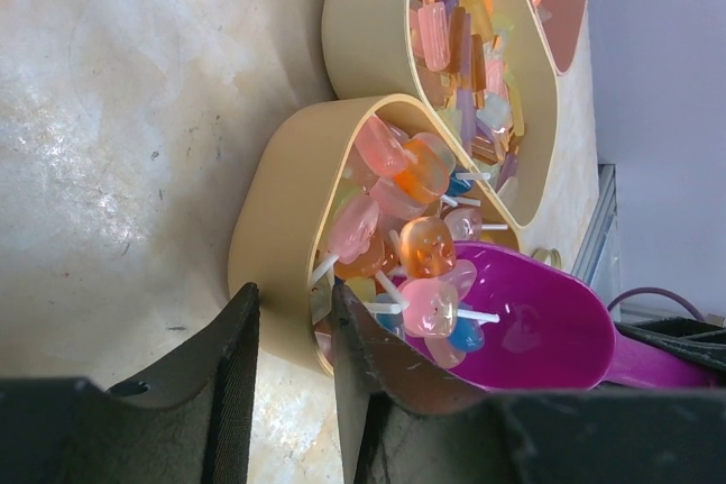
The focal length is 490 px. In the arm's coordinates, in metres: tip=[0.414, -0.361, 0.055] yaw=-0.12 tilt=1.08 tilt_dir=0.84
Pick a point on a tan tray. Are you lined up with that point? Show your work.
Tan tray: at (279, 225)
Where the gripper would land if it went straight down: (296, 296)
Error right in the picture ≈ -0.005 m
Error up in the picture ≈ 0.023 m
Picture right, in the arm's axes = (cos(yaw), sin(yaw)) = (cos(-0.12), sin(-0.12)) = (0.993, -0.120)
Picture up, in the arm's axes = (-sin(yaw), cos(yaw)) = (0.120, 0.993)
Move = error right * picture right + error up * picture up = -0.005 * (0.993, -0.120) + 0.023 * (0.120, 0.993) = (-0.002, 0.023) m
Goal = tip + move = (0.414, -0.361) + (-0.002, 0.023) = (0.412, -0.338) m
Length of the move = sqrt((-0.002)^2 + 0.023^2) = 0.023 m
Lined up (within 0.02 m)? 0.023 >= 0.02, so no
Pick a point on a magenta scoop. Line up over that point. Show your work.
Magenta scoop: at (557, 348)
Where the gripper would land if it went straight down: (296, 296)
Error right in the picture ≈ 0.140 m
Error up in the picture ≈ -0.039 m
Picture right, in the arm's axes = (cos(yaw), sin(yaw)) = (cos(-0.12), sin(-0.12)) = (0.993, -0.120)
Picture up, in the arm's axes = (-sin(yaw), cos(yaw)) = (0.120, 0.993)
Move = error right * picture right + error up * picture up = 0.140 * (0.993, -0.120) + (-0.039) * (0.120, 0.993) = (0.134, -0.056) m
Goal = tip + move = (0.414, -0.361) + (0.134, -0.056) = (0.548, -0.417) m
Length of the move = sqrt(0.134^2 + (-0.056)^2) = 0.145 m
Already lined up (within 0.02 m)? 0.145 >= 0.02, so no
